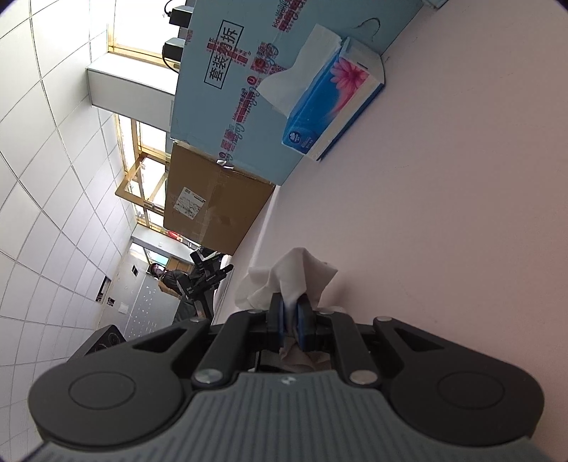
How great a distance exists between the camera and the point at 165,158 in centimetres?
421.7

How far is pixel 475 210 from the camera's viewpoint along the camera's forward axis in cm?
12.9

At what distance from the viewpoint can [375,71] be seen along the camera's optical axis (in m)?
0.30

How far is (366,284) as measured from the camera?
0.21 m

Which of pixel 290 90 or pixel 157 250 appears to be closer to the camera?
pixel 290 90

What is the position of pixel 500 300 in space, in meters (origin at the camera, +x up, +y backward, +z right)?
(-0.034, -0.094, 0.108)

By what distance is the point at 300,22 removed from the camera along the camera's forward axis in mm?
346

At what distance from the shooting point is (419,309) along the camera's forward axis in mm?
147

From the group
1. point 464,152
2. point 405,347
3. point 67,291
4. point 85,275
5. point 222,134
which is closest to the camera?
point 405,347

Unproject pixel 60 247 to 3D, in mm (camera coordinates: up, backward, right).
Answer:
(-242, -2885, -3413)

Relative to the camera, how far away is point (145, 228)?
19.219ft

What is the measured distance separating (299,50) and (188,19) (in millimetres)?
313

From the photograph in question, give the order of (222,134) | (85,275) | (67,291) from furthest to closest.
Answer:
(85,275), (67,291), (222,134)

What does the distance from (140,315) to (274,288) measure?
6263 millimetres

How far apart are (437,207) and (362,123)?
0.702ft

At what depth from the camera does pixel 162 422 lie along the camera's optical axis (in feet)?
0.13

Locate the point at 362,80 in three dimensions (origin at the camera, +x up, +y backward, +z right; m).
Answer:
(0.209, -0.308, 0.106)

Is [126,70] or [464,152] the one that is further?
[126,70]

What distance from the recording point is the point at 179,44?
0.50 meters

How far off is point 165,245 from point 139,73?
4125 mm

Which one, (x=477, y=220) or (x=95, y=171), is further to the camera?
(x=95, y=171)

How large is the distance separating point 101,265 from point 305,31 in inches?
227.47

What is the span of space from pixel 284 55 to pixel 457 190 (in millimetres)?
415
